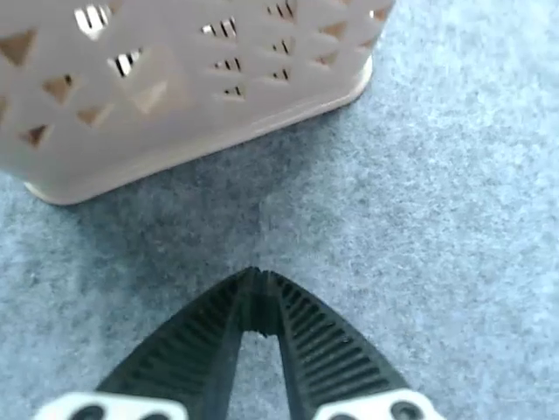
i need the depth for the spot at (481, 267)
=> It's 15.9 centimetres away.
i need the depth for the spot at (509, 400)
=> It's 14.8 centimetres away.
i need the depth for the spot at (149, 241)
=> It's 15.8 centimetres away.
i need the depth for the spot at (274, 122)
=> It's 16.8 centimetres away.
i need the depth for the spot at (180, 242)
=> It's 15.8 centimetres away.
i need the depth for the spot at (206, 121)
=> It's 15.6 centimetres away.
